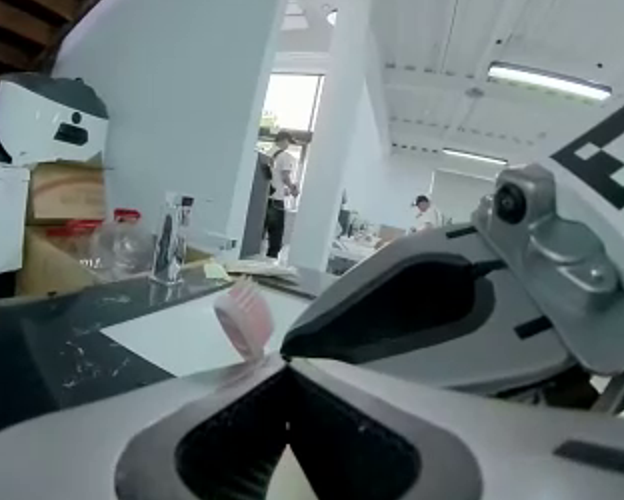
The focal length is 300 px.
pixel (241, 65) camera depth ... 3.7 ft.
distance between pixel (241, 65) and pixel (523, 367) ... 4.5 ft.
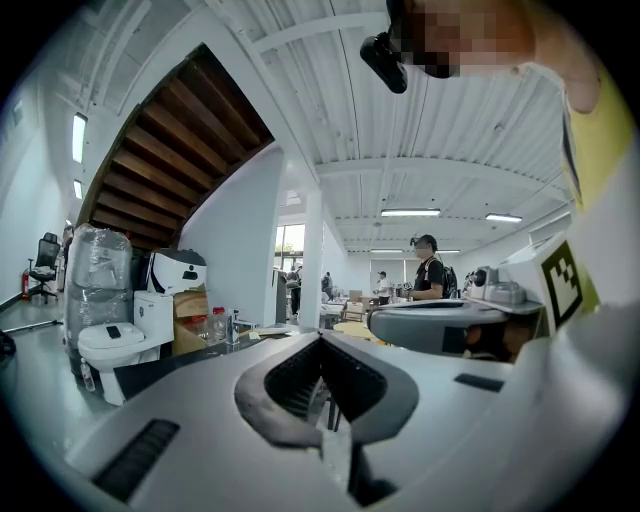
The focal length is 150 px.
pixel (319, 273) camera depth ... 7.3 ft.
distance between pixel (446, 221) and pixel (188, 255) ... 17.2 ft.
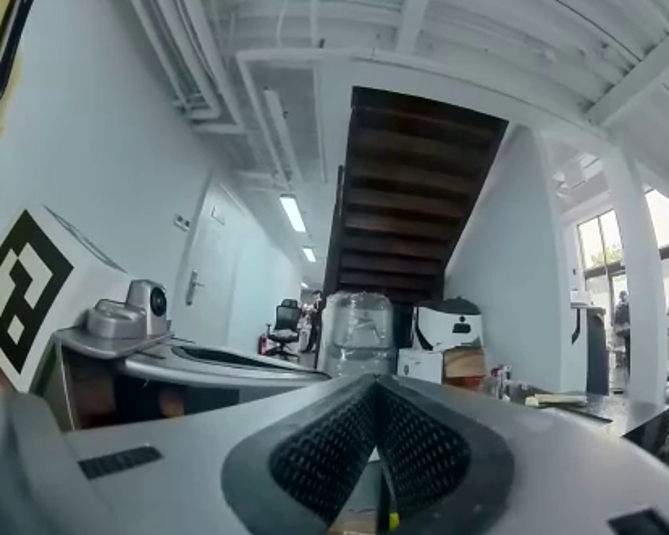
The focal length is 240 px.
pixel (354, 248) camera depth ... 9.0 ft.
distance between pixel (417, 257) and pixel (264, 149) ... 7.1 ft.
